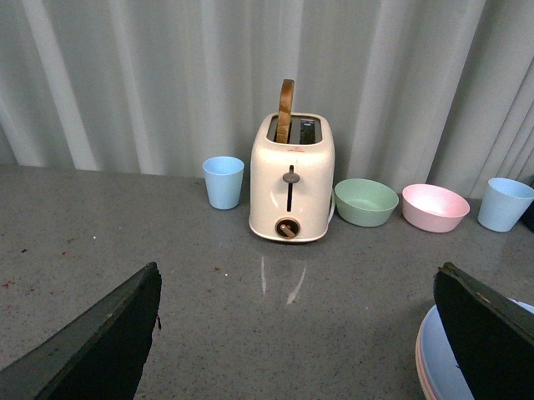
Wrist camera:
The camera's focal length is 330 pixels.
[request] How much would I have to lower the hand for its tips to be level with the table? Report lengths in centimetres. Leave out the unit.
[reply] 27.2
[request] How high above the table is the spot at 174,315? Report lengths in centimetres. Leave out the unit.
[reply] 0.0
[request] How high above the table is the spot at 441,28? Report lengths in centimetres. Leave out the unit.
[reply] 32.5
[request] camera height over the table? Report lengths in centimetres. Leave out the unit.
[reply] 34.2
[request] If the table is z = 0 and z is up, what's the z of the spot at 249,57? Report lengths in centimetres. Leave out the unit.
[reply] 26.2
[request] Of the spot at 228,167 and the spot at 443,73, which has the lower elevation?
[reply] spot at 228,167
